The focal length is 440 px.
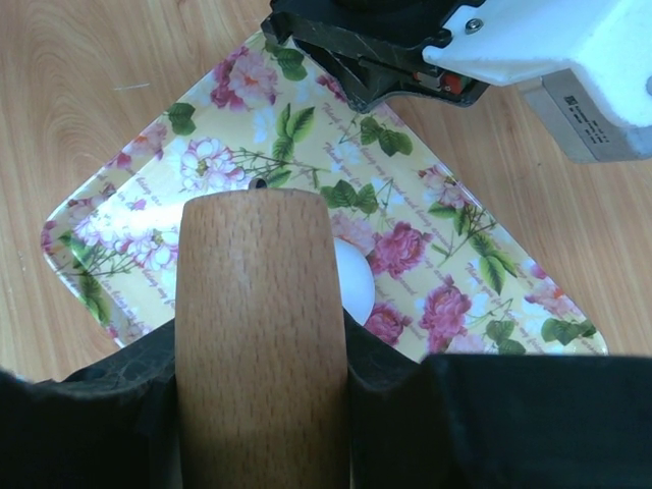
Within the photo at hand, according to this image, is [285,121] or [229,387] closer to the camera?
[229,387]

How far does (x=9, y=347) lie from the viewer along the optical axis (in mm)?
252

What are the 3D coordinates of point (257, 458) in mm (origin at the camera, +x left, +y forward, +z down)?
(12, 77, 38)

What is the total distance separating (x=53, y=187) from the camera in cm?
26.1

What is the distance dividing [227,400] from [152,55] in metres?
0.263

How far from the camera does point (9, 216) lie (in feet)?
0.842

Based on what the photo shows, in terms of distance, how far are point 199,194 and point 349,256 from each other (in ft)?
0.330

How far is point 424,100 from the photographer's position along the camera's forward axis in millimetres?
290

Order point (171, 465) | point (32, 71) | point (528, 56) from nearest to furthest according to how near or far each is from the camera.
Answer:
point (171, 465)
point (528, 56)
point (32, 71)

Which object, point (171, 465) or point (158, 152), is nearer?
point (171, 465)

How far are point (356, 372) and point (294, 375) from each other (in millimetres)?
12

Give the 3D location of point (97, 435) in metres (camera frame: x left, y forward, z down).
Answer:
(0.026, 0.048, 0.022)

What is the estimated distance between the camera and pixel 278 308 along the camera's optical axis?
8.1cm

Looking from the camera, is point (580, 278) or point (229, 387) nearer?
point (229, 387)

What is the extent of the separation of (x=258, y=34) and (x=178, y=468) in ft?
0.826

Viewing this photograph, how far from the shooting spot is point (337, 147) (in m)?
0.278

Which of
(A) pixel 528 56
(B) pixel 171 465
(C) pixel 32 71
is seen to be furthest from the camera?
(C) pixel 32 71

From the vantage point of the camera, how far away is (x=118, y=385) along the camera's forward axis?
0.241 feet

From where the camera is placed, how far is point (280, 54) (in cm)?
27.8

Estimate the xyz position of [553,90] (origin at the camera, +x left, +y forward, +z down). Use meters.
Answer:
(-0.065, 0.130, -0.044)

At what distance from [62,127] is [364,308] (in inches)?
8.70

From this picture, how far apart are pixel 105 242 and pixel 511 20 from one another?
0.783ft

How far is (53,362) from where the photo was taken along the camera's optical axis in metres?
0.255
